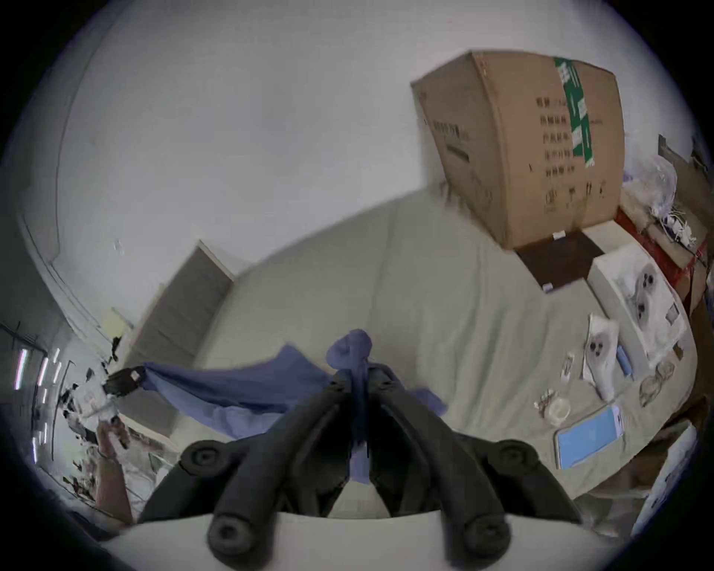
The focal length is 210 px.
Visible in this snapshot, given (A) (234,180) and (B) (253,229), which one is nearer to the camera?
(A) (234,180)

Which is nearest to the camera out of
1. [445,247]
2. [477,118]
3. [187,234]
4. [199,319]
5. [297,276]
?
[477,118]

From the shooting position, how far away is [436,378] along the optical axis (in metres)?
0.376

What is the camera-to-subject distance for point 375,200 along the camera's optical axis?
1020 mm

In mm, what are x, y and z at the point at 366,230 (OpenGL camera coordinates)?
(40, 241, -897)

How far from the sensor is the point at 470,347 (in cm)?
38.2

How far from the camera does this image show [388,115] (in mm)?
718

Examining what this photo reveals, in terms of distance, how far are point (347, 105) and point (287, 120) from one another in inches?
10.95

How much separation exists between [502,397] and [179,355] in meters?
1.351

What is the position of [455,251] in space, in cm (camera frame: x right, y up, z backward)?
(29.1, 10.2, -57.6)

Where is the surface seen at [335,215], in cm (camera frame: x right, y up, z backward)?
(-11.4, 37.9, -108.3)

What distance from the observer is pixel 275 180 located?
0.943 metres

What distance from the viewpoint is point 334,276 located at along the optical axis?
0.773 m

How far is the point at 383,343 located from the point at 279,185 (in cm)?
92.9

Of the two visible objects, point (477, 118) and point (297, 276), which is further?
point (297, 276)

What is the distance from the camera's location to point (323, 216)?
1.088m

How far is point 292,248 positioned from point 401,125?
86.3cm

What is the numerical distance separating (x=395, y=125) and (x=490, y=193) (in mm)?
575

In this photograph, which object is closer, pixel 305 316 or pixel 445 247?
pixel 445 247

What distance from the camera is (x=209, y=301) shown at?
113.4 centimetres

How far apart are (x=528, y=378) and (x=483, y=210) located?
19.82 inches

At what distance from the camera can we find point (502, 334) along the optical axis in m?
0.362

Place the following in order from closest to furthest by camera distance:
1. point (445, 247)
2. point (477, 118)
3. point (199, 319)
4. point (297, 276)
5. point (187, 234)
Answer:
point (477, 118)
point (445, 247)
point (297, 276)
point (199, 319)
point (187, 234)
